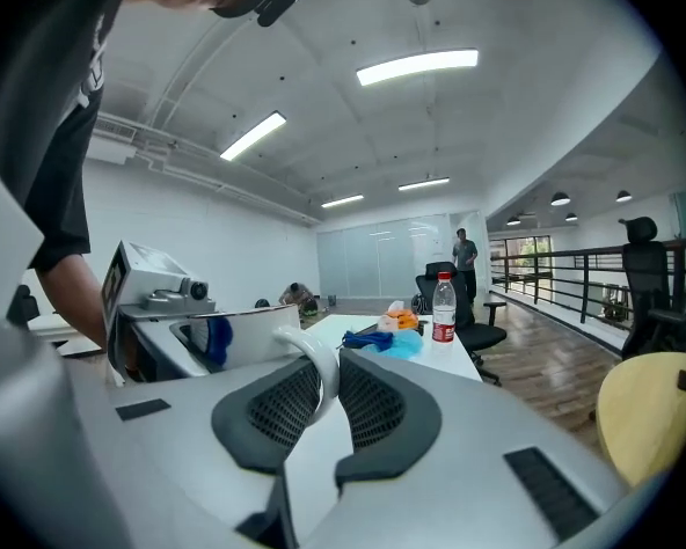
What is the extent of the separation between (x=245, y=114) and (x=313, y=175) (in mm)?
2544

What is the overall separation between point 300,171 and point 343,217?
7.233 feet

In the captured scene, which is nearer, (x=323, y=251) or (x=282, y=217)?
(x=282, y=217)

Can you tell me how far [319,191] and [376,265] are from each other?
3017mm

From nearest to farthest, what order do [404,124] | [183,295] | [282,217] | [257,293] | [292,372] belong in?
[292,372] → [183,295] → [404,124] → [257,293] → [282,217]

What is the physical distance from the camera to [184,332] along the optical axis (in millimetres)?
95

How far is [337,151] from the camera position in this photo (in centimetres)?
350.1

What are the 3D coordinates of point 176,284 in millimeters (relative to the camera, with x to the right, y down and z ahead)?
(-155, 11, 124)

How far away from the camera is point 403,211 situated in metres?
5.073

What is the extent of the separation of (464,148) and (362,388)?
5324 millimetres

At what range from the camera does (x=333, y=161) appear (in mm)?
3888

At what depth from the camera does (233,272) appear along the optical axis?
3.549 m

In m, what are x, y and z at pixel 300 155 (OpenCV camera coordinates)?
(-0.968, -2.796, 3.522)

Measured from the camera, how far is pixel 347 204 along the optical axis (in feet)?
19.218

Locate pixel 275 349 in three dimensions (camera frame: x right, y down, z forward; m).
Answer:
(-0.040, 0.045, 0.096)

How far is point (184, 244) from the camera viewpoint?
2.566m

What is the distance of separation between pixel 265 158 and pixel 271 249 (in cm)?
238.2

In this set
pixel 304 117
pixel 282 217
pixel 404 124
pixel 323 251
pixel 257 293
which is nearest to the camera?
pixel 304 117

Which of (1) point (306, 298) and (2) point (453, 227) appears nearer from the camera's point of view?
(1) point (306, 298)

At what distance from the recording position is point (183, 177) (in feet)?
7.121

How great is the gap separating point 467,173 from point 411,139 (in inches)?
91.65

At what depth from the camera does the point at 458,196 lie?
433.1 cm

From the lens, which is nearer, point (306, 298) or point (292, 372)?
point (292, 372)
